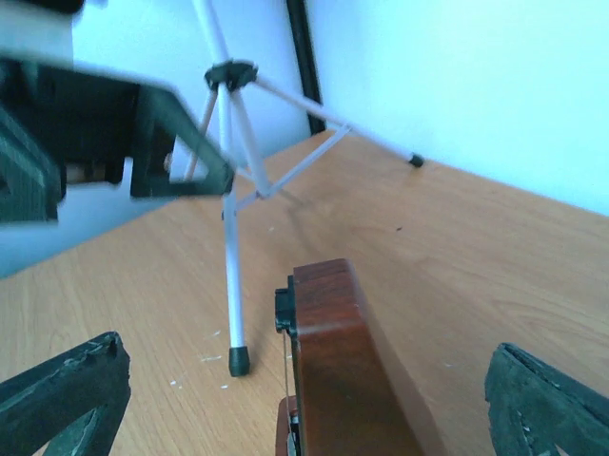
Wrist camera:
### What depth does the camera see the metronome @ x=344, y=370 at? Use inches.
5.4

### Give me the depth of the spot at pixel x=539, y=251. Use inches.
15.8

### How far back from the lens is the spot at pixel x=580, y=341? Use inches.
12.2

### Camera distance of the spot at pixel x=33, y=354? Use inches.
16.5

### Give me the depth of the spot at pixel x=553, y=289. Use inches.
14.1

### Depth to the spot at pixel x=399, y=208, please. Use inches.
20.4

